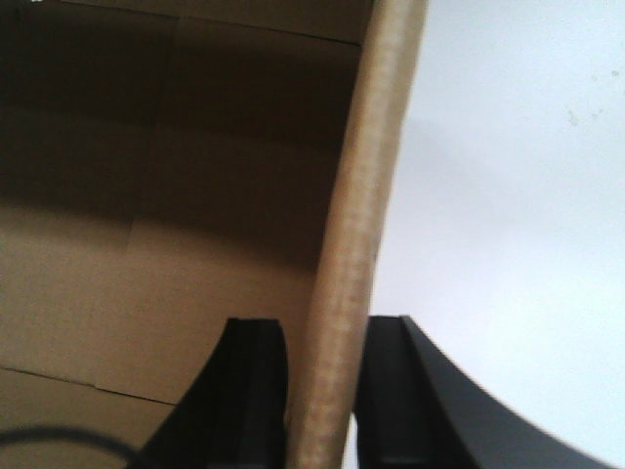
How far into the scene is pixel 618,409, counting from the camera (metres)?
0.360
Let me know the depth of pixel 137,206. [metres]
0.344
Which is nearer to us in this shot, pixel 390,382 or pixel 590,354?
pixel 390,382
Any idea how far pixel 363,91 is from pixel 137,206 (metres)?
0.288
